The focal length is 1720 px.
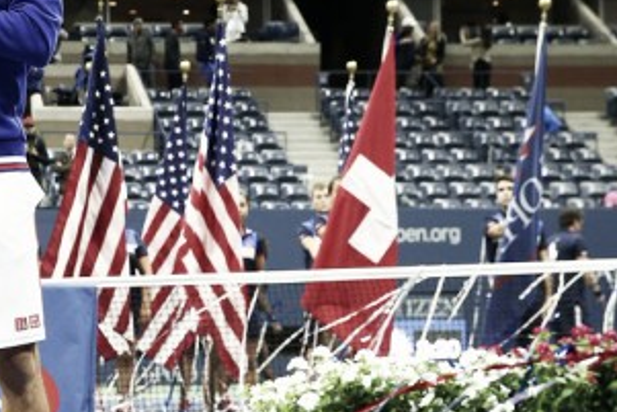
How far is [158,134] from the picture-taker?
26.1 m

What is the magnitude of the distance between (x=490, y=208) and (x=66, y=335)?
16.1 metres

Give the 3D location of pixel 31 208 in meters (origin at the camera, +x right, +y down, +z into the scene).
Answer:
(-0.80, 0.01, 4.96)

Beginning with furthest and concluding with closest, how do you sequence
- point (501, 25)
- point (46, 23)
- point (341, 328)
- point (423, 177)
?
point (501, 25) > point (423, 177) > point (341, 328) > point (46, 23)

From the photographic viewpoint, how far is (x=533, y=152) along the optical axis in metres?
11.3

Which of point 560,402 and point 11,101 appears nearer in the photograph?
point 11,101

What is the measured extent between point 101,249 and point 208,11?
2533 centimetres

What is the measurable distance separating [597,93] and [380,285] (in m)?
24.6

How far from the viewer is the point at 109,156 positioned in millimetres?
13399

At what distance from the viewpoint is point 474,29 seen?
36002 mm

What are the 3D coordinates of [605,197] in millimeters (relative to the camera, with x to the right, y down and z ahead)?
(4281, -121, 25332)

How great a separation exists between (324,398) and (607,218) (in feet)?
54.2

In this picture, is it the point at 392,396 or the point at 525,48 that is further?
the point at 525,48

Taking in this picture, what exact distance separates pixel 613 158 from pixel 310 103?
566 cm

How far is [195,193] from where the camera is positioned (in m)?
14.0

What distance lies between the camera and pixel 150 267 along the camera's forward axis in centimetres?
1447

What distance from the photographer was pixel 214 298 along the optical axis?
37.7ft

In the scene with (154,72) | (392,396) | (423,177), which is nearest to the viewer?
(392,396)

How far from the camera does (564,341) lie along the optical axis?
336 inches

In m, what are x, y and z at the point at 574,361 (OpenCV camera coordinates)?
(1.26, 0.74, 8.32)

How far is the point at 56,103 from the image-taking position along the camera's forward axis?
2774 centimetres

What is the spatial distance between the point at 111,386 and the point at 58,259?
1941 millimetres

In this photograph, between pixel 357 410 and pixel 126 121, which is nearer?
pixel 357 410
